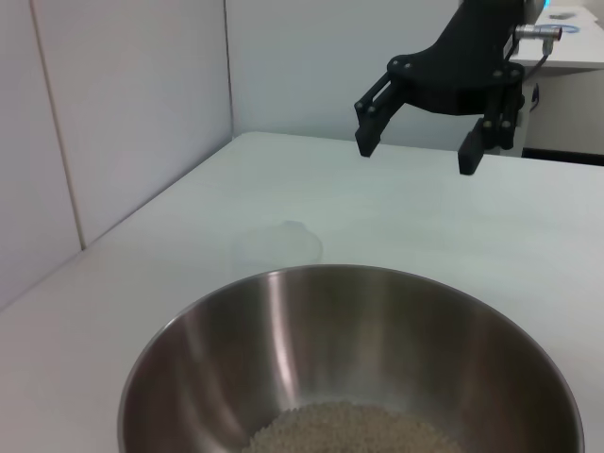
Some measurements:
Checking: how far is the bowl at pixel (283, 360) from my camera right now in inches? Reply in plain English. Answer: I'd say 15.1 inches.
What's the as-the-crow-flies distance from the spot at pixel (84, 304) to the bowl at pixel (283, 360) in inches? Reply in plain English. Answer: Around 8.6 inches.
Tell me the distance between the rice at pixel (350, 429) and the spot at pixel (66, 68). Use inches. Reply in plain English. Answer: Around 15.9 inches.
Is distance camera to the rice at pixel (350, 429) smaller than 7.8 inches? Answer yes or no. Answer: no
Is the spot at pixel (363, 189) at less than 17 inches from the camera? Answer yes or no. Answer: no
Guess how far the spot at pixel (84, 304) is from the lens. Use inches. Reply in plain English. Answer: Its depth is about 20.0 inches.
